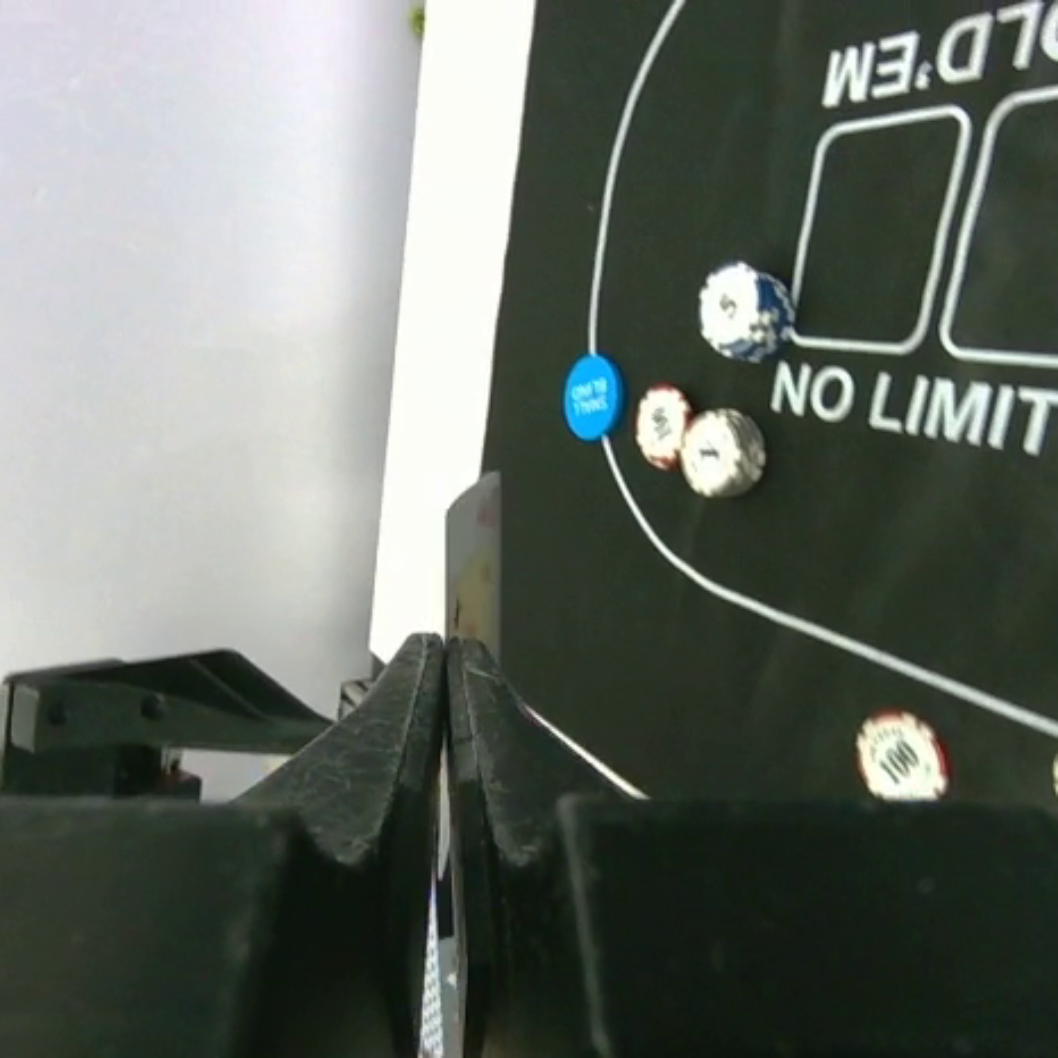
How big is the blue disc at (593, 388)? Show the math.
Real size ~ 5.0 cm
Endpoints: (593, 355), (593, 439)
Size in pixels = 439 - 355 = 84 px
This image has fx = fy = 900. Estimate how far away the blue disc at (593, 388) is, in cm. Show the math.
Depth = focal length * real size / size in pixels = 900 * 5.0 / 84 = 53.6 cm
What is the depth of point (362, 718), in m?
0.103
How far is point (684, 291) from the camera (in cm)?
47.0
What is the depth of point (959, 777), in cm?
34.3
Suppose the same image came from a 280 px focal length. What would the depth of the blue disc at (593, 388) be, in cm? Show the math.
Depth = focal length * real size / size in pixels = 280 * 5.0 / 84 = 16.7 cm
